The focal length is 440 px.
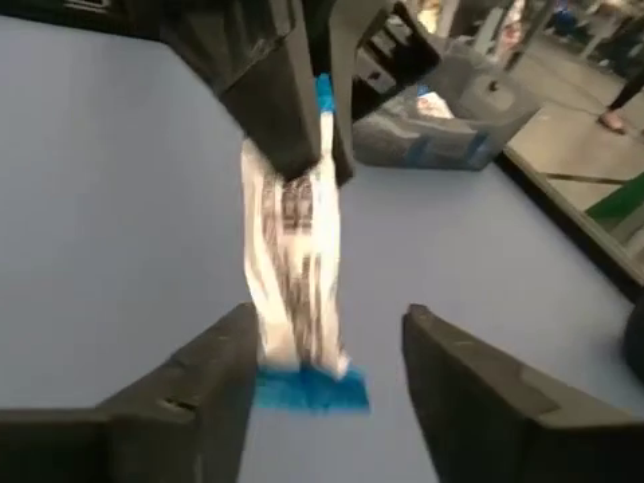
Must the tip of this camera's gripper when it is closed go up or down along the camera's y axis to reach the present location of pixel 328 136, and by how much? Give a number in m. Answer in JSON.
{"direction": "up", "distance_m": 0.048}

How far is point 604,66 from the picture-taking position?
191.90 inches

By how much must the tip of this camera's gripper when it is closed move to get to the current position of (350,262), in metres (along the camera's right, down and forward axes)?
(0.016, -0.005, 0.182)

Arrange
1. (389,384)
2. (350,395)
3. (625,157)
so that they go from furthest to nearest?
(625,157)
(389,384)
(350,395)

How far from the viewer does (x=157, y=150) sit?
303 millimetres

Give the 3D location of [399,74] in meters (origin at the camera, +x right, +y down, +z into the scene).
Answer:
(0.036, -0.079, 0.209)

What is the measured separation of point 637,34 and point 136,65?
573.4cm

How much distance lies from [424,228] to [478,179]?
0.448ft

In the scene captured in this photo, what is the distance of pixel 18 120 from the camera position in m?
0.274

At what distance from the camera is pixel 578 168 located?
3070 mm

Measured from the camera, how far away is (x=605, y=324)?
344 millimetres

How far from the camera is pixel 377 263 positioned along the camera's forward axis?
0.984 feet

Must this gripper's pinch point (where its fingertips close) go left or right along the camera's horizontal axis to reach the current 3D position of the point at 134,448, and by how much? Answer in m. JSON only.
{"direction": "left", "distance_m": 0.019}

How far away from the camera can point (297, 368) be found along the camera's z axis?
0.349 feet

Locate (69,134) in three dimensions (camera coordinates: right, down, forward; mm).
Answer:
(-172, -73, 281)

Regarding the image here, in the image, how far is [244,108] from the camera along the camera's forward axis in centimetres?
11.7

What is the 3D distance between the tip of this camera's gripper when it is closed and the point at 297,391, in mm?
20

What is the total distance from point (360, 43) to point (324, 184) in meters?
0.070

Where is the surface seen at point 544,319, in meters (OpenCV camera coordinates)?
(0.159, 0.056, 0.321)

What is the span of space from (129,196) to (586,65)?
617.0 cm

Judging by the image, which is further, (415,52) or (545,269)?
(545,269)

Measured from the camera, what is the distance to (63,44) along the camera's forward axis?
1.182ft

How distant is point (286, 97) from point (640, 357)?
1.035ft

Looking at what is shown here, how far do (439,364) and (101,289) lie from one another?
183mm

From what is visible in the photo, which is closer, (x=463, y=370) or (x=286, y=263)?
(x=463, y=370)

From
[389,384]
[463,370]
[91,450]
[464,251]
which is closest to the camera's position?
[91,450]

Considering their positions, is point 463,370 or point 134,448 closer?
point 134,448
